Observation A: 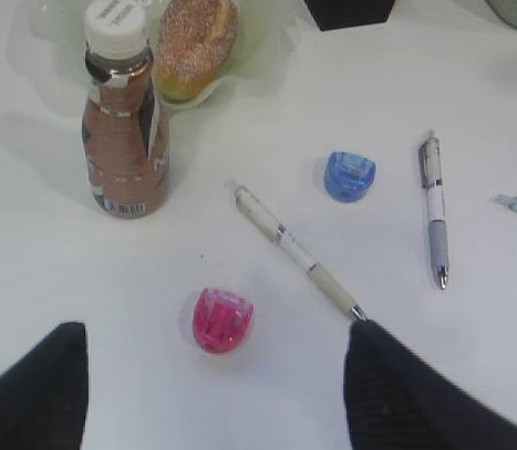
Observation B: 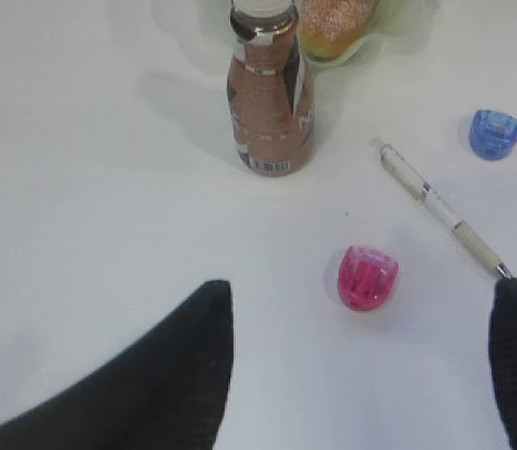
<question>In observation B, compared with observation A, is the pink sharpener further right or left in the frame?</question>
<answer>right</answer>
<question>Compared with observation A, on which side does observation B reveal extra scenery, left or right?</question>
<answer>left</answer>
